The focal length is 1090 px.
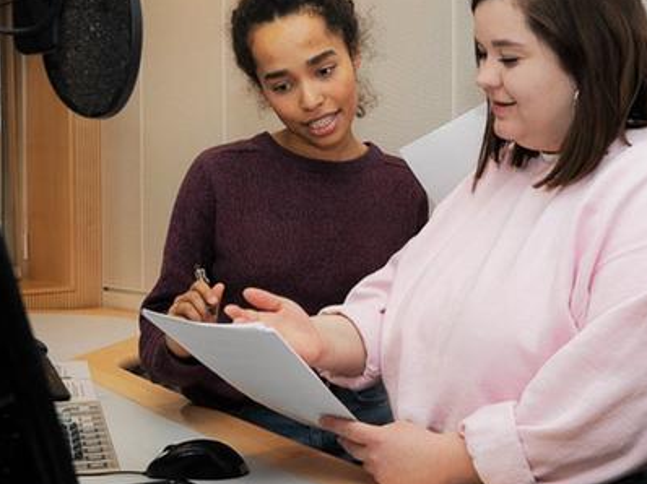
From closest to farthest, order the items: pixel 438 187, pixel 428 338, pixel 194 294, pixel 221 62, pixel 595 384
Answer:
pixel 595 384 < pixel 428 338 < pixel 194 294 < pixel 438 187 < pixel 221 62

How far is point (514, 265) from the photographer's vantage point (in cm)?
137

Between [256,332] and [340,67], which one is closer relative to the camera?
[256,332]

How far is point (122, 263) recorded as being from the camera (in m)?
4.71

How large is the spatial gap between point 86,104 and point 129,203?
3251 millimetres

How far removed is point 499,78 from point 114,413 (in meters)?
0.91

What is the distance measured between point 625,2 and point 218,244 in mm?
996

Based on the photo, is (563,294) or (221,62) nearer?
(563,294)

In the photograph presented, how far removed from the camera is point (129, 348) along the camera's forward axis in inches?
106

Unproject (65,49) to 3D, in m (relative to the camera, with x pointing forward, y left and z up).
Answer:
(1.48, 0.35, 0.26)

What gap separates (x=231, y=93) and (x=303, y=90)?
2043 millimetres

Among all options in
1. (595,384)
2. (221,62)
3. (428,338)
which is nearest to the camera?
(595,384)

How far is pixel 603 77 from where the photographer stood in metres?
1.35

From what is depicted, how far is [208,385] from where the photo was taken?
1945 millimetres

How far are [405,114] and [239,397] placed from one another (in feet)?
5.12

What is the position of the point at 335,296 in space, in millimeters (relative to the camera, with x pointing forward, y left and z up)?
(2094, -24, -104)

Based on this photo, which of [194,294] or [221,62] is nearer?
[194,294]

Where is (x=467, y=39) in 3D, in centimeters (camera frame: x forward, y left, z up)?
(310, -41, 58)

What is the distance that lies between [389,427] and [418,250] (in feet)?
1.05

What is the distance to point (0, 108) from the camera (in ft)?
15.7

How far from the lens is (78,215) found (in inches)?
188

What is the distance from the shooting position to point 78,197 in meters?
4.79

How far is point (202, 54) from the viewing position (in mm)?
4191
